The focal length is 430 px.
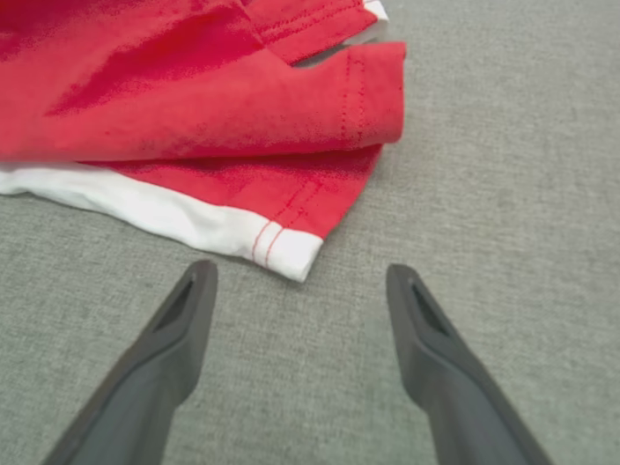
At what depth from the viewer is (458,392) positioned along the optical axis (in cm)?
7.1

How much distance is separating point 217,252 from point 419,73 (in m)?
0.121

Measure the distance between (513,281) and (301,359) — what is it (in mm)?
66

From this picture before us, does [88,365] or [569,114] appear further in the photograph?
[569,114]

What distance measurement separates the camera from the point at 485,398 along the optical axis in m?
0.069

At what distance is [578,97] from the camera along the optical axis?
0.177 meters

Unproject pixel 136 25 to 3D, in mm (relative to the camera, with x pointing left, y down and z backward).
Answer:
(66, -78, -163)

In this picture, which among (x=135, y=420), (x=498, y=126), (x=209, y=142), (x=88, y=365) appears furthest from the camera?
(x=498, y=126)

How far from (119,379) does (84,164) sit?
108 millimetres

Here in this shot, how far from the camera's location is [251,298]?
125 mm

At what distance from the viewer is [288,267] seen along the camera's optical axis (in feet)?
0.396

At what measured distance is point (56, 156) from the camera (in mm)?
150

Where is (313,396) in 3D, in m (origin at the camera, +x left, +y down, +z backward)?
(-0.001, 0.042, -0.109)

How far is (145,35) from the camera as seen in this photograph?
15.9 cm

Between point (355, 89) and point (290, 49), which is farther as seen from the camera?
point (290, 49)

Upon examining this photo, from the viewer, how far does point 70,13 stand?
16.7cm

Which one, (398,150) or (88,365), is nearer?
(88,365)

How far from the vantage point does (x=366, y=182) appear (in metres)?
0.149

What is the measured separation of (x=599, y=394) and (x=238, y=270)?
0.103 meters

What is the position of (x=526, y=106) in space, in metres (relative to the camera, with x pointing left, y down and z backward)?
(-0.086, -0.051, -0.173)

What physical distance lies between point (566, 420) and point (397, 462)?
0.043 m

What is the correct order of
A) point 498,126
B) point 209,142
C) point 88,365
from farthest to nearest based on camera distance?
1. point 498,126
2. point 209,142
3. point 88,365

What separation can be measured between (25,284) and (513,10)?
0.851ft
